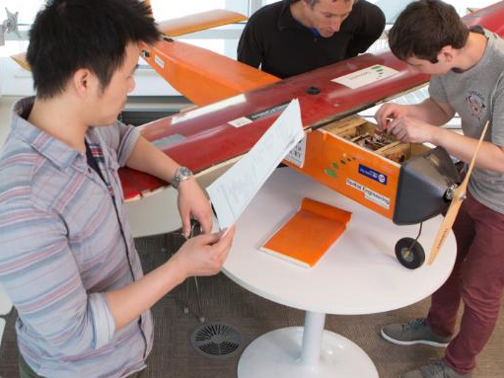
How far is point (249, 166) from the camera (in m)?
1.438
